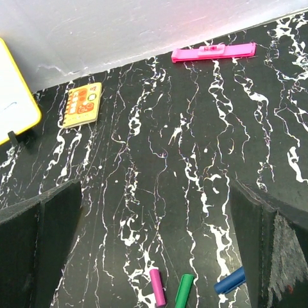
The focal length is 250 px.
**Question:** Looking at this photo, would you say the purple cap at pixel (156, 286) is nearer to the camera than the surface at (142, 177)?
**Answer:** yes

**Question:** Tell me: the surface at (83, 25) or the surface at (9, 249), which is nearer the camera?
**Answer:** the surface at (9, 249)

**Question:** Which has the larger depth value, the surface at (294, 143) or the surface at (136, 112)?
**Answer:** the surface at (136, 112)

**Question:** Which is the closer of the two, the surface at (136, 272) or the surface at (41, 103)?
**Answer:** the surface at (136, 272)

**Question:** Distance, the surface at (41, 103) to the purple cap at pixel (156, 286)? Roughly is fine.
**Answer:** around 507 mm

